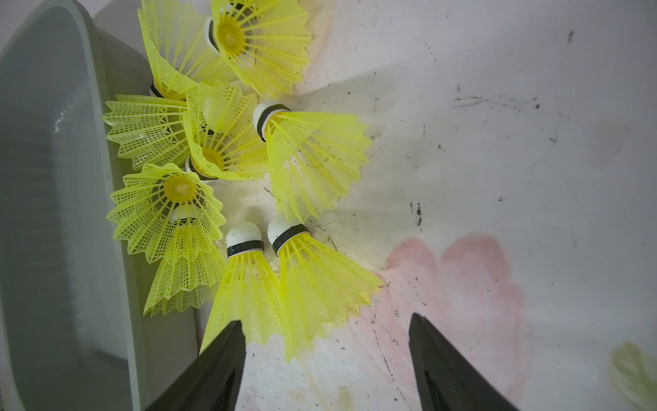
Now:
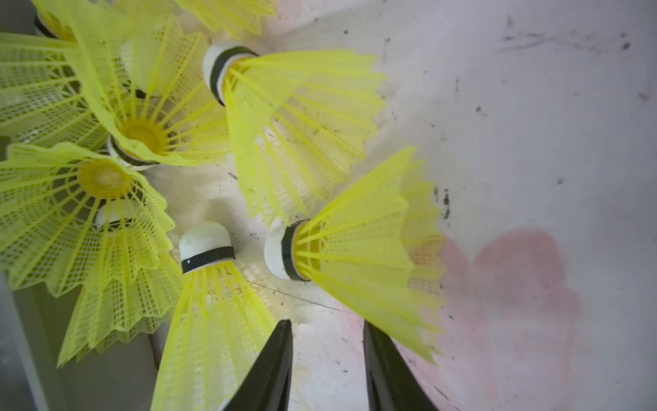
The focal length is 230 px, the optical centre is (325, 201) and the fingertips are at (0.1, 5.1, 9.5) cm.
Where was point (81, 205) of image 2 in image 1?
[164, 206]
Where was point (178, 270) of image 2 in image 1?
[224, 255]
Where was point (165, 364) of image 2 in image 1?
[213, 315]
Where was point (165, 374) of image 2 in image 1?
[213, 321]
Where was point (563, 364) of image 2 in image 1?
[515, 348]
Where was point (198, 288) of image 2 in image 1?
[238, 267]
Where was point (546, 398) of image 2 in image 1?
[503, 377]
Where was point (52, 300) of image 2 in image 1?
[145, 266]
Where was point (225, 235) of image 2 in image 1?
[258, 232]
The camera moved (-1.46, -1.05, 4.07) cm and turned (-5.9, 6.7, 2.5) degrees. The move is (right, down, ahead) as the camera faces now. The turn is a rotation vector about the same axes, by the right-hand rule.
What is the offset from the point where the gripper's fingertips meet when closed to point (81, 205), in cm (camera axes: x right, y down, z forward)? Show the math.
Same point in image 1: (164, 206)
Lens distortion: small
With the camera's turn undone = (164, 206) rotated by (5.9, -6.7, -2.5) degrees = (120, 190)
Shift in x = 120 - 81 = 39 px
Pixels from centre = 120 - 325 = -205 px
Depth = (focal length * move right - pixels from centre * move ahead) / shift = (230 * (-1.46) - (-205) * 4.07) / 39 = (-335.8 - (-834.35)) / 39 = 498.55 / 39 = 12.8 cm
Right of the camera = (x - centre x) * depth / focal length = (81 - 325) * 12.8 / 230 = -13.6 cm
Down from the camera = (y - centre y) * depth / focal length = (205 - 201) * 12.8 / 230 = 0.2 cm
From the fingertips = (right, down, depth) - fingertips = (-13.6, 0.2, 12.8) - (0.1, 5.1, 9.5) = (-13.7, -4.9, 3.3) cm
If I closed now, would that point be between the fingertips? no
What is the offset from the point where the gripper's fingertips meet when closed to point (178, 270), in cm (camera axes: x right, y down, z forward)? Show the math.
Same point in image 1: (224, 255)
Lens distortion: small
With the camera's turn undone = (224, 255) rotated by (5.9, -6.7, -2.5) degrees = (195, 238)
Shift in y = 238 - 270 = -32 px
Pixels from centre = 238 - 201 = 37 px
Depth = (focal length * move down - pixels from centre * move ahead) / shift = (230 * (-1.05) - 37 * 4.07) / (-32) = (-241.5 - 150.59) / (-32) = -392.09 / (-32) = 12.3 cm
Right of the camera: about -7.8 cm
Down from the camera: about 3.5 cm
From the fingertips = (right, down, depth) - fingertips = (-7.8, 3.5, 12.3) - (0.1, 5.1, 9.5) = (-7.9, -1.6, 2.8) cm
If I closed now, would that point be between the fingertips? no
